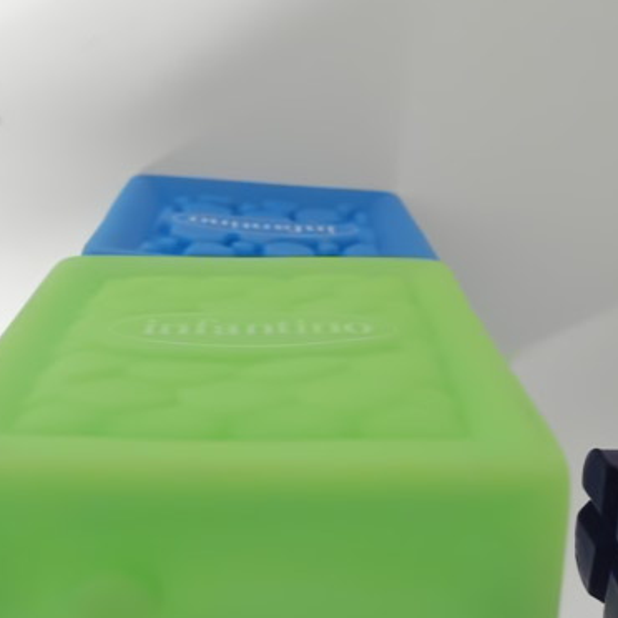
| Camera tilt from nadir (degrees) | 21 |
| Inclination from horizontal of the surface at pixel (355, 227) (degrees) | 88 |
